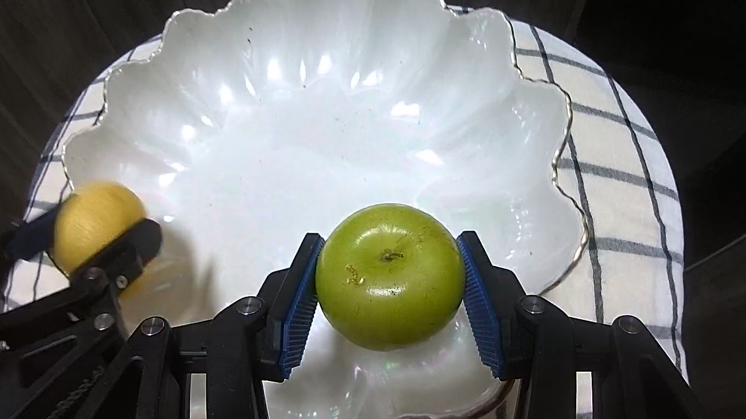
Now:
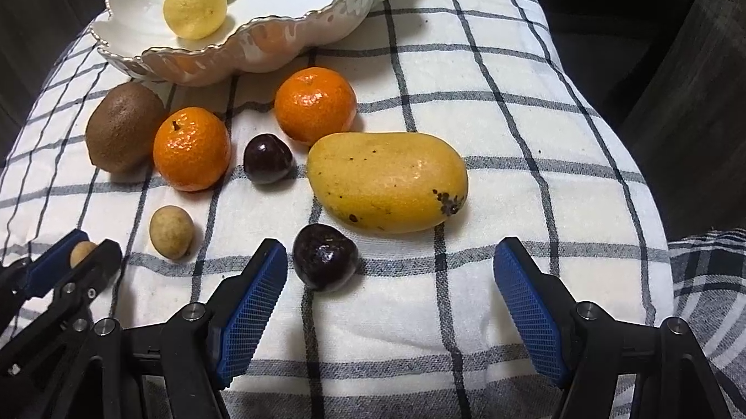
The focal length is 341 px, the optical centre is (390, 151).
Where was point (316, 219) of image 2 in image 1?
out of view
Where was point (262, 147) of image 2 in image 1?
out of view
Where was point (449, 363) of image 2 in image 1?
out of view
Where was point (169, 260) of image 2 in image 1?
out of view
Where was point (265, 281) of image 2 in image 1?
on the gripper
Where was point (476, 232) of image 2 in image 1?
out of view
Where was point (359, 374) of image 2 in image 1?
out of view
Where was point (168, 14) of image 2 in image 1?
hidden
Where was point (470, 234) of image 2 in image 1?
out of view
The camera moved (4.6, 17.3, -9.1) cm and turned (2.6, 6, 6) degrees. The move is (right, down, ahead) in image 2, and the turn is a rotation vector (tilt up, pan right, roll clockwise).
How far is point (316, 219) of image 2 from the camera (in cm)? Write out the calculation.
Match in image 1: out of view, so can't triangulate
Depth by eye ≈ 16.4 cm
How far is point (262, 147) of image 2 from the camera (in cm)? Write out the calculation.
Match in image 1: out of view, so can't triangulate
Depth by eye ≈ 16.6 cm
